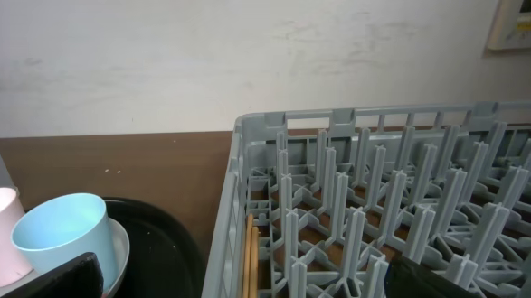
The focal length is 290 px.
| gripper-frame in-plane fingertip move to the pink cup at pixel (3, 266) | left by 232 mm, down by 141 mm |
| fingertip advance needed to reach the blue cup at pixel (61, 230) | 158 mm |
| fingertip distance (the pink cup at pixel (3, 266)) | 306 mm |
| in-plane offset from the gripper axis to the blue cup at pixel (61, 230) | left by 174 mm, down by 108 mm |
